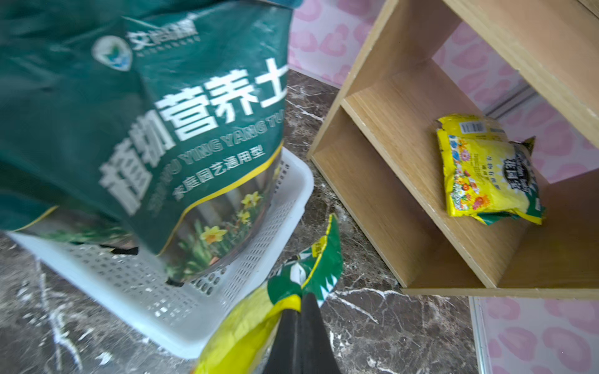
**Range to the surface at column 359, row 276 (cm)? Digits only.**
39.8

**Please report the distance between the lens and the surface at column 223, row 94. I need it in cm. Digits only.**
16.1

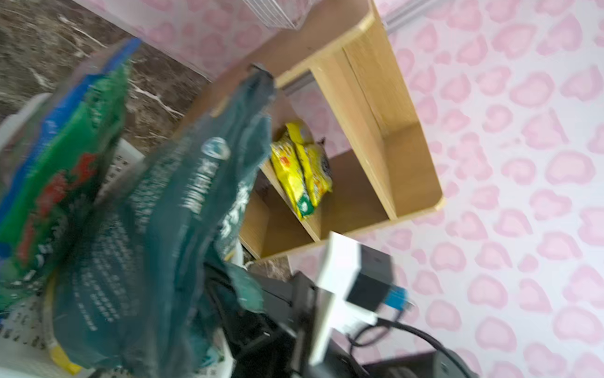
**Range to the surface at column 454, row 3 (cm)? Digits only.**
85.5

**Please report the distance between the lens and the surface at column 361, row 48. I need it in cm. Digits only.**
64.7

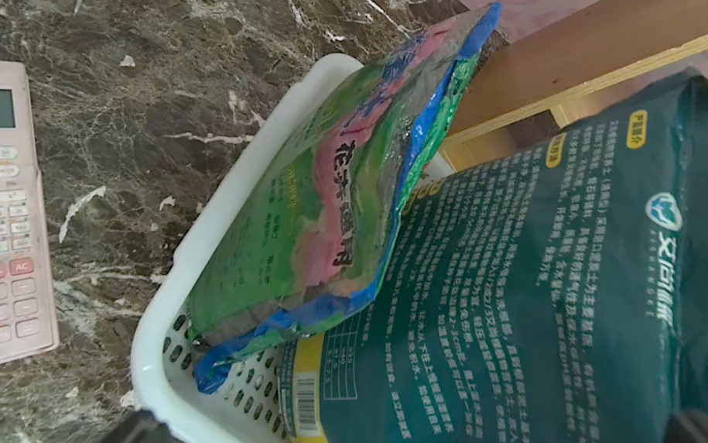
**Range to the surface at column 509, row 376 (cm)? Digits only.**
21.0

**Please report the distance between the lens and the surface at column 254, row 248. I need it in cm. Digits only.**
28.8

